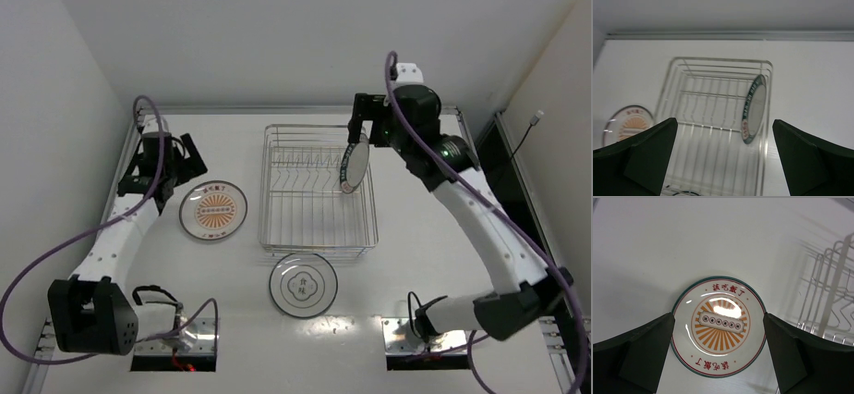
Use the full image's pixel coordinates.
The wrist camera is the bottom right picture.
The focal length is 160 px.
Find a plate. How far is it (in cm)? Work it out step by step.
Position in the image: (719, 327)
Endpoints: (718, 276), (718, 377)
Apparent size = 377 - 276 = 101 px
Actual size ≈ 19.7 cm
Depth = focal length * actual size / apparent size = 160 * 19.7 / 101 = 31.2 cm
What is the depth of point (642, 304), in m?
0.302
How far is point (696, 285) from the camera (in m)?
0.305
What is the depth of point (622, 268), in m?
0.296
